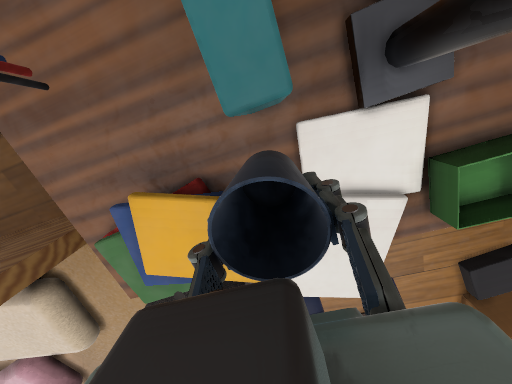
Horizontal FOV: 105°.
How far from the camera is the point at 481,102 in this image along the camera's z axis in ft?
0.988

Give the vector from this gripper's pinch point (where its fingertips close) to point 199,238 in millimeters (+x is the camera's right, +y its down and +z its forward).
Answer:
(-107, 64, 150)

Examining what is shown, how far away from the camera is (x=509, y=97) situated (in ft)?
0.972

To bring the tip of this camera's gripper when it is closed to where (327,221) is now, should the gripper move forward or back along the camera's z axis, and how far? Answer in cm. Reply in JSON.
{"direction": "back", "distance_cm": 6.8}

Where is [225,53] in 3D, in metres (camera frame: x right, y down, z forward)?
(-0.023, -0.102, 0.147)

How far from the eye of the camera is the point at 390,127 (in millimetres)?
314

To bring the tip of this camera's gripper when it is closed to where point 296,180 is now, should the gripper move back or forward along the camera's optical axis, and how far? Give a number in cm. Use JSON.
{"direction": "back", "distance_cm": 7.1}

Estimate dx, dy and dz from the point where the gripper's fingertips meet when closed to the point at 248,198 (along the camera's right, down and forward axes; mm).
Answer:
(-23, -5, 27)

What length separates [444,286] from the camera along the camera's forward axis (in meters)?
1.377

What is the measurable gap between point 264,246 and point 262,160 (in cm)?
6.3

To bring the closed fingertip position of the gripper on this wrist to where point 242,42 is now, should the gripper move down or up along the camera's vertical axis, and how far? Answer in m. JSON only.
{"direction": "up", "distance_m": 0.119}

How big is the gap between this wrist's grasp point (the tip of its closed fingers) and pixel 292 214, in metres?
0.018

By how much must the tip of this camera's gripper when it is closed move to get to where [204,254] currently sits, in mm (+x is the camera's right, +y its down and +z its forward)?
(-45, 25, -55)

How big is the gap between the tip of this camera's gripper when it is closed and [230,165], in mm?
212

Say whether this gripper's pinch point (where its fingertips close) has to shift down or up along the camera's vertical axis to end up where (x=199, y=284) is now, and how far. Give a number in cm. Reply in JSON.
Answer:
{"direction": "down", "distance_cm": 3.3}

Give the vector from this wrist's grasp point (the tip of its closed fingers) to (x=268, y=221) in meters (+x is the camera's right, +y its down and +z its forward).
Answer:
(-0.004, 0.015, 0.006)

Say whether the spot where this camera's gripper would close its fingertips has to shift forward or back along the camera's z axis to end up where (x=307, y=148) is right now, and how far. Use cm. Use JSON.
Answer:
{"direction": "forward", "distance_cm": 16.3}

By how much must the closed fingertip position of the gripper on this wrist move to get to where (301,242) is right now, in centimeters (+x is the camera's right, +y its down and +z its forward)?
(1.6, 2.3, -3.5)

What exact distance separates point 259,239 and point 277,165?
0.063 m

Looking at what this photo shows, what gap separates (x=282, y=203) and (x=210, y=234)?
0.103m
